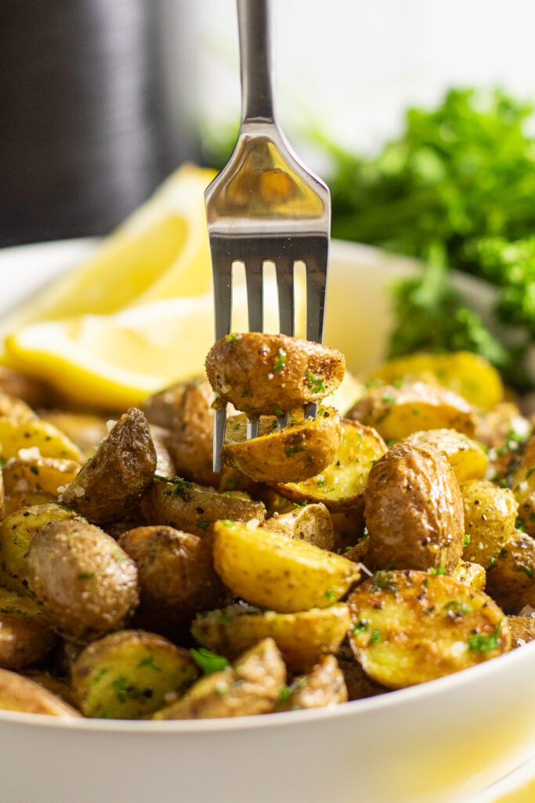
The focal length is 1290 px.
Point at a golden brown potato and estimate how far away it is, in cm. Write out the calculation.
Location: (422, 627)
Opposite edges: (353, 626), (508, 629)
Size in pixels = √((508 - 353)² + (629 - 626)²) = 155 px
True size ≈ 2.9 cm
Depth = focal length × true size / size in pixels = 1290 × 2.9 / 155 = 24.1 cm
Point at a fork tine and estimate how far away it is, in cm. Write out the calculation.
Location: (316, 291)
Opposite edges: (313, 339), (321, 237)
Size in pixels = √((321 - 313)² + (339 - 237)²) = 102 px
True size ≈ 2.2 cm
Depth = focal length × true size / size in pixels = 1290 × 2.2 / 102 = 27.8 cm
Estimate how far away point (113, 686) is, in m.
0.231
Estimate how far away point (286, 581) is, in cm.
24.0
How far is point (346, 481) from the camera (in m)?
0.276
